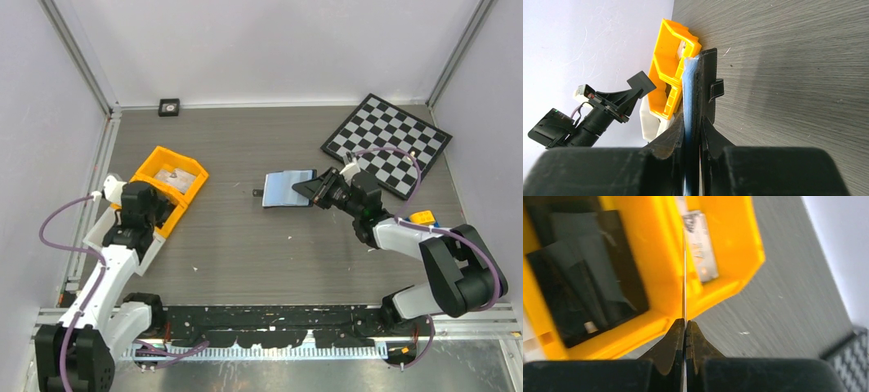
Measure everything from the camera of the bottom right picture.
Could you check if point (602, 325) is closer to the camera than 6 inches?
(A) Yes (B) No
(B) No
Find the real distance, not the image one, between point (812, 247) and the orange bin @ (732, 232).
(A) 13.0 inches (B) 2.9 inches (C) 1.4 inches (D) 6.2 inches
(A) 13.0 inches
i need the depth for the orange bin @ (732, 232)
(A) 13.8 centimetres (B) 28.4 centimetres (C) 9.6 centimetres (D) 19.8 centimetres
(B) 28.4 centimetres
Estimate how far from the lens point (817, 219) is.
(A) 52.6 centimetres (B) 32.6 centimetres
(A) 52.6 centimetres
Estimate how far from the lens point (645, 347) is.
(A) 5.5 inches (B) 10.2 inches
(B) 10.2 inches
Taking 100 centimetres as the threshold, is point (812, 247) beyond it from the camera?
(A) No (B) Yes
(A) No
